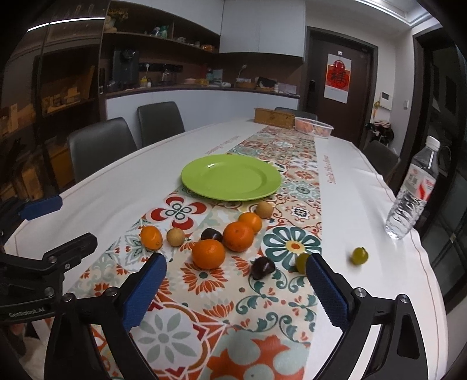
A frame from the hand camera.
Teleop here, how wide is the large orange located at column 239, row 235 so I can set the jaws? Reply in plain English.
Somewhere near 1.6 in.

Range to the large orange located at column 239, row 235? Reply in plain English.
Approximately 8.8 in.

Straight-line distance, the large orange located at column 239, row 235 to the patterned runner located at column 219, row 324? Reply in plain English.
Straight line: 4.3 in.

